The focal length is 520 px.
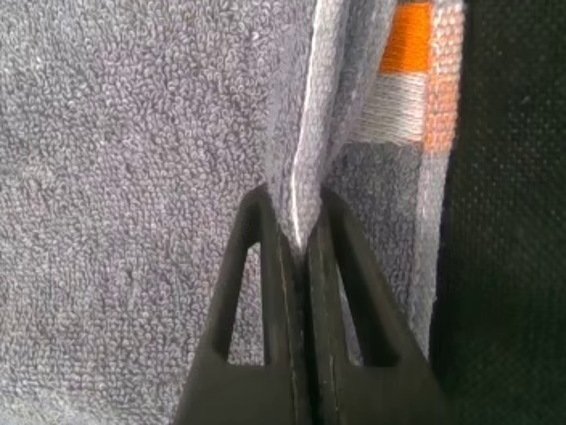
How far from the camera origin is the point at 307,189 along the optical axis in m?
0.116

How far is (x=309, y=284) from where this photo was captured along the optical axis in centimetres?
10.2

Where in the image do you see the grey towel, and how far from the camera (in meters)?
[28,155], 0.141 meters

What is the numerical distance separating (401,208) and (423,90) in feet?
0.091

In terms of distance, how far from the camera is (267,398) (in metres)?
0.078

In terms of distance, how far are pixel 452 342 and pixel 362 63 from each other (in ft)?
0.236

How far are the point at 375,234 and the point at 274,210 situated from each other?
0.091 ft

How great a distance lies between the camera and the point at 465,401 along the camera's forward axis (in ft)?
0.445

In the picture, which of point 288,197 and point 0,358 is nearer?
point 288,197

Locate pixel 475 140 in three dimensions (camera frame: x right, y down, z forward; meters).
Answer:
(0.044, -0.016, 0.124)

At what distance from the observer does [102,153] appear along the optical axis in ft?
0.451

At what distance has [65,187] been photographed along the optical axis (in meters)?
0.142

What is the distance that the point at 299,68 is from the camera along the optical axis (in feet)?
0.392

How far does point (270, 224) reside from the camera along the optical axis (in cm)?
11.6

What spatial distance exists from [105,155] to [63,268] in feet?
0.120

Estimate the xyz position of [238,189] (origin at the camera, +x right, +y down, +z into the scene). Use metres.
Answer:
(-0.011, -0.006, 0.133)
